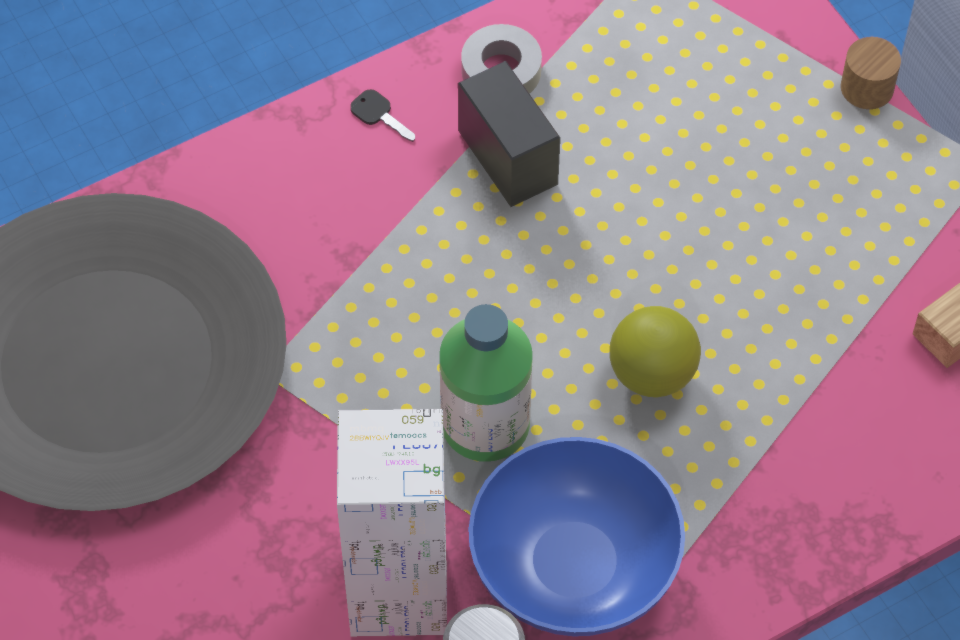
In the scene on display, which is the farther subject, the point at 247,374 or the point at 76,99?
the point at 76,99

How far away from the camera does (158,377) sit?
1893 millimetres

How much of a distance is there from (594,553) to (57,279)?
0.461 m

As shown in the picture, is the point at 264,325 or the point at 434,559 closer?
the point at 434,559

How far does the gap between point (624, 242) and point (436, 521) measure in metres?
0.395

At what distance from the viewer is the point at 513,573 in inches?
71.14

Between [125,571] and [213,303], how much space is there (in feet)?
0.733

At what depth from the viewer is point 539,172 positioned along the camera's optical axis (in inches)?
76.86

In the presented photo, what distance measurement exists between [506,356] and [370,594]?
0.189 meters

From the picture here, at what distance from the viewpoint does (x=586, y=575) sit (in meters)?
1.810

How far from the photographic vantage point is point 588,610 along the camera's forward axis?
1795mm

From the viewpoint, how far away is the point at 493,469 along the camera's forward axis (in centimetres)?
185.8

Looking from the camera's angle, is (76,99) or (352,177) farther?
(76,99)

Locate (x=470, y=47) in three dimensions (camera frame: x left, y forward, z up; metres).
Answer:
(0.008, 2.028, 0.216)

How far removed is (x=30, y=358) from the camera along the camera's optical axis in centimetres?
190.1

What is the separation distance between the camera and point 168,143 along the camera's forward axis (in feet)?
10.228

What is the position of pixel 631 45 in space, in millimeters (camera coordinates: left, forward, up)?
(-121, 2052, 220)
